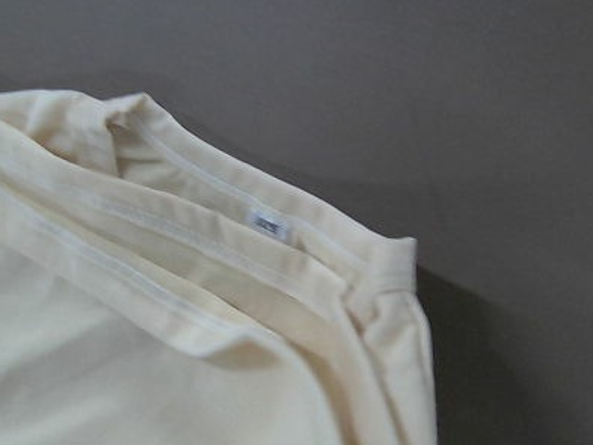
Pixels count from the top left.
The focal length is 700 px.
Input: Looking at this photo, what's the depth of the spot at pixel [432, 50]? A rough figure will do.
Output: 27 cm
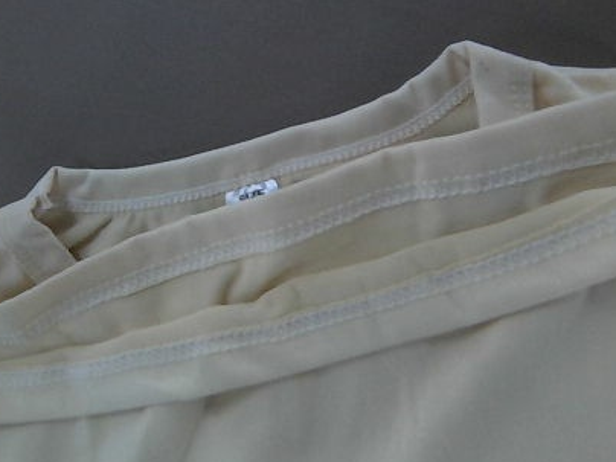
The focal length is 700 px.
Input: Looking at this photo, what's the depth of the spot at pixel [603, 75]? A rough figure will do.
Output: 21 cm
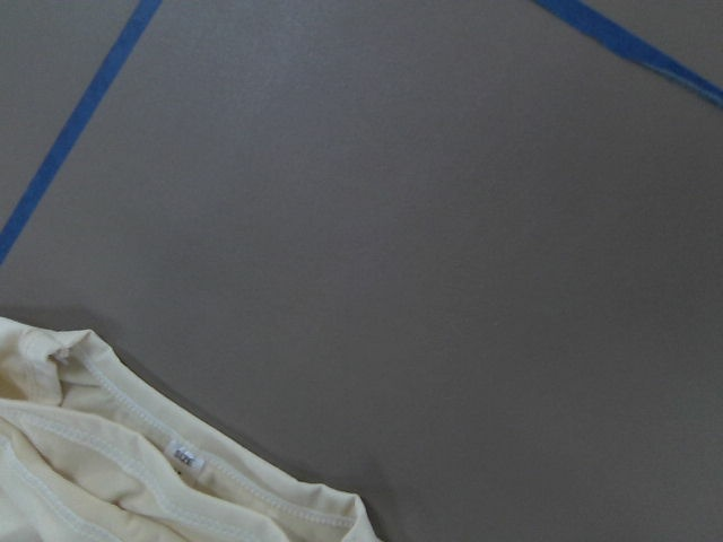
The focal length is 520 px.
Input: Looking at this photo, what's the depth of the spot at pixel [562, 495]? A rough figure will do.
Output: 21 cm
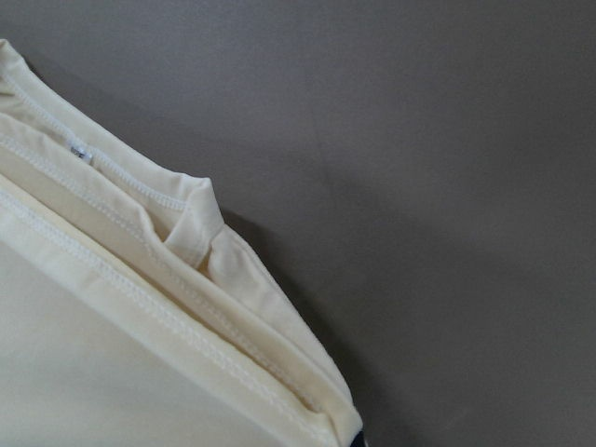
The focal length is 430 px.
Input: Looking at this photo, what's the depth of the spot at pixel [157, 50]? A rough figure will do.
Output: 22 cm
